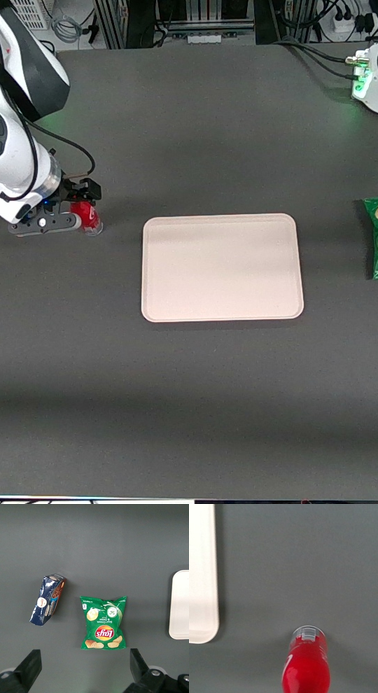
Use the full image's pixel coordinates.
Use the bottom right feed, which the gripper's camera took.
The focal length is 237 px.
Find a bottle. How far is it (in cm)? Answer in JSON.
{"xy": [305, 689], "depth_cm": 22.3}
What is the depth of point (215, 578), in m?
0.331
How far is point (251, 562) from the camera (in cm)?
32.6
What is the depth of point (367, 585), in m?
0.328
